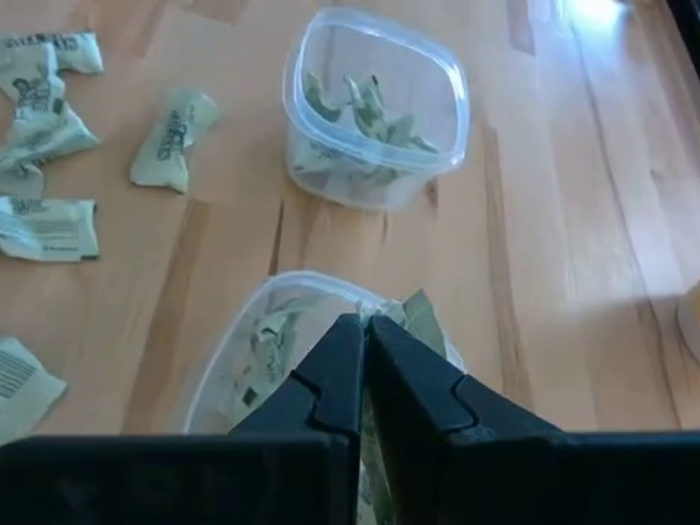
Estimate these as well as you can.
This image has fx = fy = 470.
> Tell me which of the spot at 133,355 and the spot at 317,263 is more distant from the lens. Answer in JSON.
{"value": "spot at 317,263"}
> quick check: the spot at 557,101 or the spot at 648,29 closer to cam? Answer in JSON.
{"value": "spot at 557,101"}
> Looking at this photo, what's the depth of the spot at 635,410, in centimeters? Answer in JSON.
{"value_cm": 25.3}
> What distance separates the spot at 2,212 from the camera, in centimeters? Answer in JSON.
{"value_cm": 17.8}
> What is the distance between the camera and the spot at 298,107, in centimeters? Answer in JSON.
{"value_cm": 19.8}
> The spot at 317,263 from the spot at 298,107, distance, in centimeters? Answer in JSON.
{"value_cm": 7.2}
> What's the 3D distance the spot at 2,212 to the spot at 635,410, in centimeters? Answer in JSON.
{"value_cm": 30.9}
